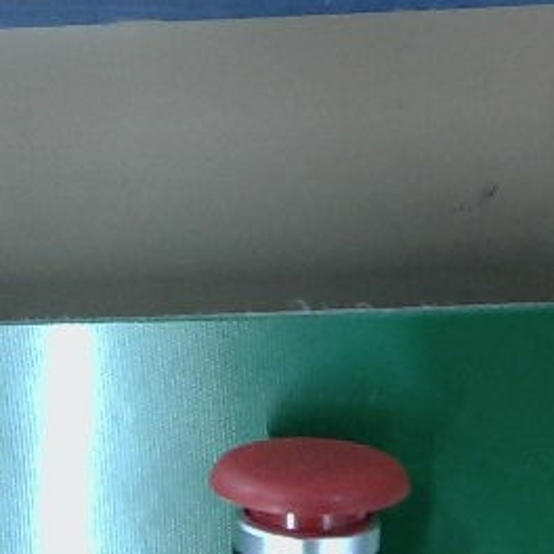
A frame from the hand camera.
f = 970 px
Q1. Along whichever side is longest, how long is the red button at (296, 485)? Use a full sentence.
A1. Measured along its longest side, the red button at (296, 485) is about 40 mm.

